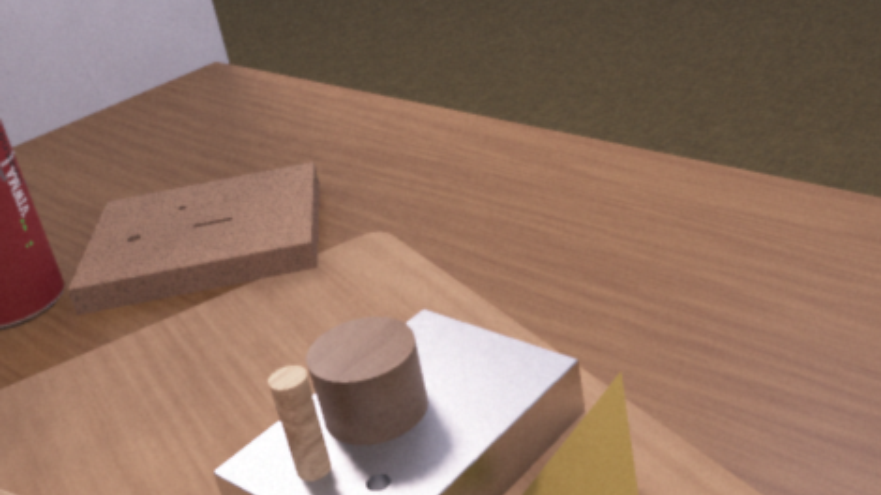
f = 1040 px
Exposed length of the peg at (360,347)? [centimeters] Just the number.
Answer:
2.8
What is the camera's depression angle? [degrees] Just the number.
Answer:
29
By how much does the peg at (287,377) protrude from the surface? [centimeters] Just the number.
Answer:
3.9
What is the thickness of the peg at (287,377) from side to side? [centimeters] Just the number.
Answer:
1.3
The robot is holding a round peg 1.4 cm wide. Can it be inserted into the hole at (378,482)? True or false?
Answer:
false
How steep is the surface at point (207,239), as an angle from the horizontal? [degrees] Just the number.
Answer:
0
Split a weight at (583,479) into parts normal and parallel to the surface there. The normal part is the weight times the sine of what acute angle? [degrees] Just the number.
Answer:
39
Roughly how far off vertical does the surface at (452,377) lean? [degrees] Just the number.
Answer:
90
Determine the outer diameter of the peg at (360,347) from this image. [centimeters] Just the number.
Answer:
3.9
